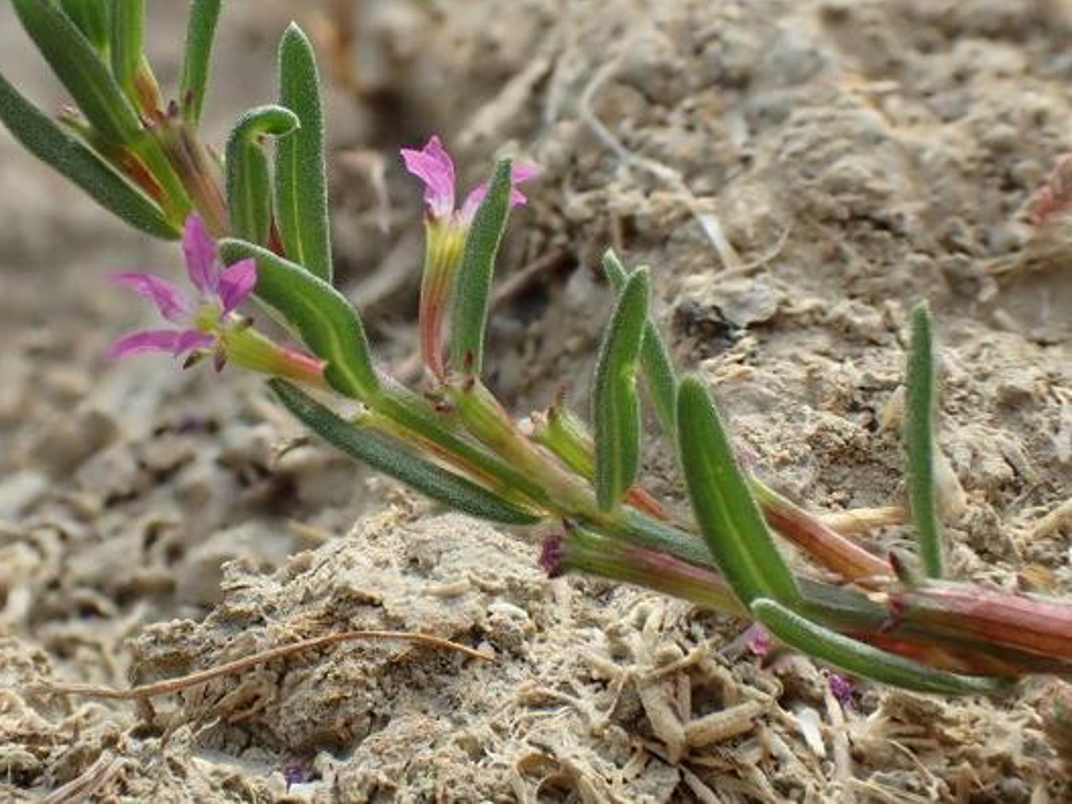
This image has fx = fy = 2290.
> Give me the longest visible dimension of the pale dried root fragment seen at 253,664. (Unit: centimeters) Reply in plain English.
Along its longest axis, the pale dried root fragment seen at 253,664 measures 1.6 cm.
> How far is the pale dried root fragment seen at 253,664 from the flower petal seen at 161,342? (Unit: centimeters) Reply in plain English.
The pale dried root fragment seen at 253,664 and the flower petal seen at 161,342 sit about 1.4 cm from each other.
> What's the depth to the narrow lanceolate leaf seen at 399,461? (Unit: centimeters) Reply in plain English.
The z-distance from the camera to the narrow lanceolate leaf seen at 399,461 is 7.3 cm.
